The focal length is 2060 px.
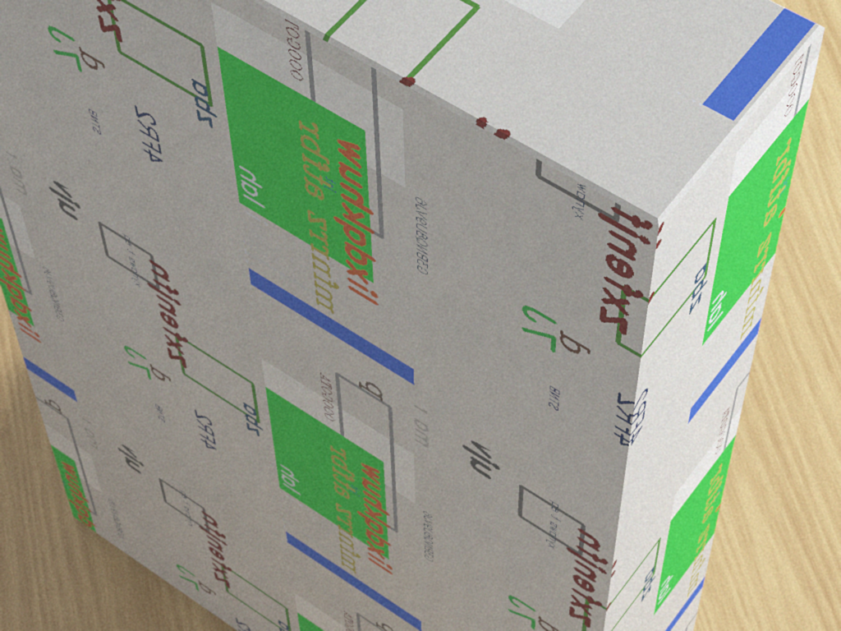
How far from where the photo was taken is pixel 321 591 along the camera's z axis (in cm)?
56.1

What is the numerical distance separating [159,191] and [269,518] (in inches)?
5.06

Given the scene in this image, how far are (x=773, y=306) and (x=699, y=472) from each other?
0.243 metres

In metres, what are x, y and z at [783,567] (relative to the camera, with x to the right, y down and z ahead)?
(0.113, 0.078, 0.642)

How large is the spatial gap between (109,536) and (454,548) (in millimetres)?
193

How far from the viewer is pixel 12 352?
2.269 feet

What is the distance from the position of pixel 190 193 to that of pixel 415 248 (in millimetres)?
67

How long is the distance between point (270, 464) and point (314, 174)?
137mm

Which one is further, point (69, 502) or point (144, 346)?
point (69, 502)

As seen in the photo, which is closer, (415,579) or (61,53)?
(61,53)

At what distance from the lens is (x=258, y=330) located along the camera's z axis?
1.532ft

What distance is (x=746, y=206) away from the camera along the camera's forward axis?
0.380 metres

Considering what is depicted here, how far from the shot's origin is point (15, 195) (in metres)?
0.500

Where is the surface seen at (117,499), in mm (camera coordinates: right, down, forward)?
(-90, 55, 615)

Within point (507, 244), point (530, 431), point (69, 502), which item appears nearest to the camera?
point (507, 244)

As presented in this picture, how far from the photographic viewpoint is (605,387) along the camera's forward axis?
1.270 feet

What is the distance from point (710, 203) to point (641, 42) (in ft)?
0.101

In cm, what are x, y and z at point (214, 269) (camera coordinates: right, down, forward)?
(-4.6, -1.0, 45.8)

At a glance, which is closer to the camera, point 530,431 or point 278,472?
point 530,431

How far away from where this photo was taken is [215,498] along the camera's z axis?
1.842 feet

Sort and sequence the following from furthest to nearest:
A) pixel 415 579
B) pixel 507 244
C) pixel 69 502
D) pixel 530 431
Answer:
pixel 69 502
pixel 415 579
pixel 530 431
pixel 507 244

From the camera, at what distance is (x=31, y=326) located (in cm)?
55.7

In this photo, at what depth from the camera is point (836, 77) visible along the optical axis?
755 millimetres
